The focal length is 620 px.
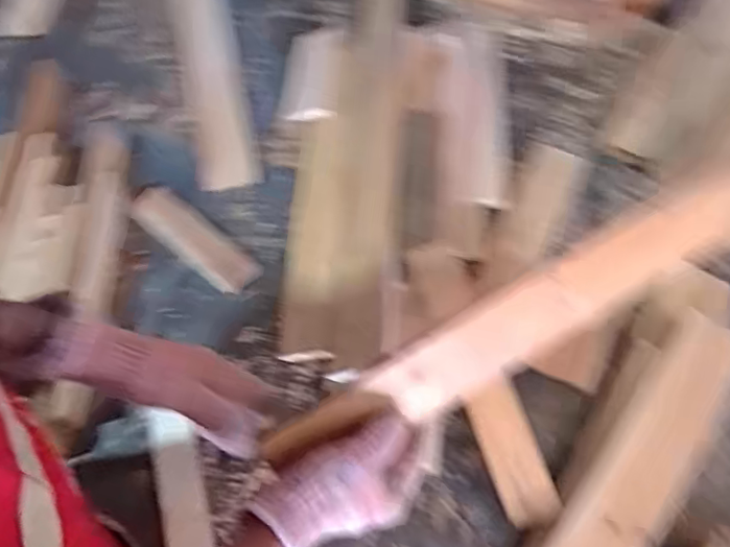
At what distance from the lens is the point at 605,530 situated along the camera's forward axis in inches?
24.56

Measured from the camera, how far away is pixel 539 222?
0.827 m

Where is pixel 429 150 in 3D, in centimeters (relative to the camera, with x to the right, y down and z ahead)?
(8.5, -16.2, 81.8)

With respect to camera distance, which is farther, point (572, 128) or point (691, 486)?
point (572, 128)

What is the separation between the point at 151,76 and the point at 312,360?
0.561m

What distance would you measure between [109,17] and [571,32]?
80.3 centimetres

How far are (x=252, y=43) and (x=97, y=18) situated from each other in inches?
12.57

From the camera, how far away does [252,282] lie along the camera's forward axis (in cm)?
81.2

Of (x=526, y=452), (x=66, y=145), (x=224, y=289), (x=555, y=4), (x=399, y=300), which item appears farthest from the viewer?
(x=555, y=4)

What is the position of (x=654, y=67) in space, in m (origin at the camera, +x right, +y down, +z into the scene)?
(0.431, -0.307, 0.917)

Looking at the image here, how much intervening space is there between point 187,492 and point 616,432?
1.533 ft

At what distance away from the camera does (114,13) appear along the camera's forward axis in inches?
43.87

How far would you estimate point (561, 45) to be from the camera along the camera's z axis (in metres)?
0.994

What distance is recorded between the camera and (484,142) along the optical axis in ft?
2.717

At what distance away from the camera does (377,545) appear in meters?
0.664

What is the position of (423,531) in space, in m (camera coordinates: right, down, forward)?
(0.062, 0.276, 0.669)

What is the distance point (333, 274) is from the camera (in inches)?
30.85

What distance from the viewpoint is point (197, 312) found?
80.3 centimetres

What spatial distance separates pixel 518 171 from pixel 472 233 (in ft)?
0.396

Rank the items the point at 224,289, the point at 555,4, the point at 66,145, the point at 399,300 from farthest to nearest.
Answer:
the point at 555,4 > the point at 66,145 > the point at 224,289 > the point at 399,300

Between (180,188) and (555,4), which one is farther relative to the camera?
(555,4)

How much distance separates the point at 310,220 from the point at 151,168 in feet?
0.824

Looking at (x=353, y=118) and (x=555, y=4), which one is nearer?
(x=353, y=118)
